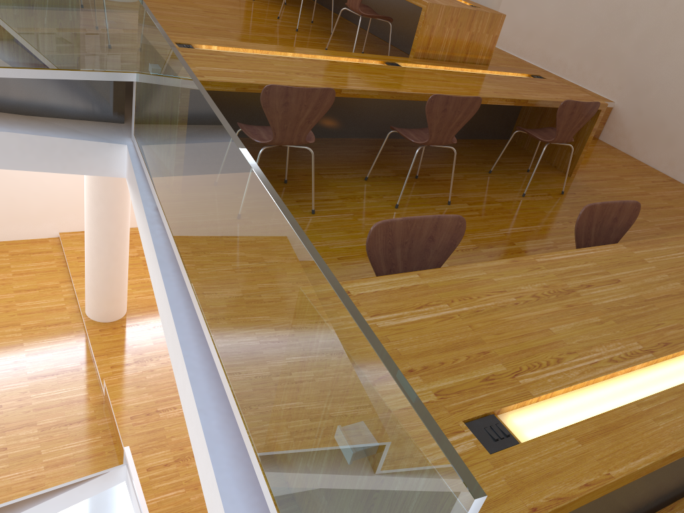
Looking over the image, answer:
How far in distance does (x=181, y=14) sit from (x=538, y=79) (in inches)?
114

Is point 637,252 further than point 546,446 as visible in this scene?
Yes

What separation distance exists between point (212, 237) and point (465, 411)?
1.19 metres

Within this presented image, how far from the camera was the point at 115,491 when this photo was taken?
8081 mm

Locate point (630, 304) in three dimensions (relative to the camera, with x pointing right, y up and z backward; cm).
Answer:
(91, -15, -187)

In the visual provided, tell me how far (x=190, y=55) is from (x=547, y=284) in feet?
7.27

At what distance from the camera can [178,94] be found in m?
2.48

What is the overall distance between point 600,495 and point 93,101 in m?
3.43

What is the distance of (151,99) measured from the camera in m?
3.02

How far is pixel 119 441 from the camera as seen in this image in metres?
5.15

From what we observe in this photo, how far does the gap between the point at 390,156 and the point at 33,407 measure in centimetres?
394

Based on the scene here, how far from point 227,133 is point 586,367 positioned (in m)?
1.27

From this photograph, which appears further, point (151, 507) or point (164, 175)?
point (151, 507)

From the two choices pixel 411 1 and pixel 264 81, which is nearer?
pixel 264 81

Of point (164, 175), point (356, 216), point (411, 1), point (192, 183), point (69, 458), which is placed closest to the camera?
point (192, 183)

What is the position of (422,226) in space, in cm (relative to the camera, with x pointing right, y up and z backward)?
(26, 9, -188)

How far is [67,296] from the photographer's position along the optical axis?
672 centimetres

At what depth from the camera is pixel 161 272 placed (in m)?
2.78

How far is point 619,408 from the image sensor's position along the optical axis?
142cm

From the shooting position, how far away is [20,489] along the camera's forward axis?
15.4 feet

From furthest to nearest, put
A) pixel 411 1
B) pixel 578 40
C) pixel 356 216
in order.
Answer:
1. pixel 578 40
2. pixel 411 1
3. pixel 356 216

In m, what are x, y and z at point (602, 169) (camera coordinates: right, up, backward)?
(2.22, 0.74, -5.04)

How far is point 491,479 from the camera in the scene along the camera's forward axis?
1.15 m
